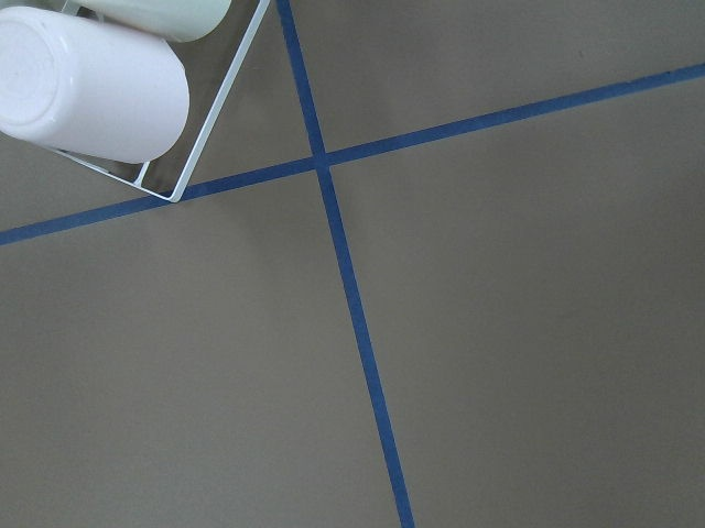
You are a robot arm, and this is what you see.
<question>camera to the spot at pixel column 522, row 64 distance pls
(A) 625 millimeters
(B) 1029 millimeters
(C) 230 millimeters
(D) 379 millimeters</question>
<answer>D</answer>
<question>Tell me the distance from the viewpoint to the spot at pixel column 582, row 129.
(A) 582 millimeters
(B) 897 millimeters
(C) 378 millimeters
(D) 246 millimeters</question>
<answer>C</answer>
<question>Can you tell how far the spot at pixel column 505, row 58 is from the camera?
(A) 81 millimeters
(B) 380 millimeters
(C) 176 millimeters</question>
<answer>B</answer>
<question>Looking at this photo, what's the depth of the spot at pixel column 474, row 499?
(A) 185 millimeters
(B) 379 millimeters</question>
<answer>B</answer>
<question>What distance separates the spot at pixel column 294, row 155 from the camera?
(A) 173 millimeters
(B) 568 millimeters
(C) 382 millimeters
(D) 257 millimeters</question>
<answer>C</answer>
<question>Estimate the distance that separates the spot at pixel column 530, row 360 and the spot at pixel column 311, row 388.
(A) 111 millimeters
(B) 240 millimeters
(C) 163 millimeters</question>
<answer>C</answer>
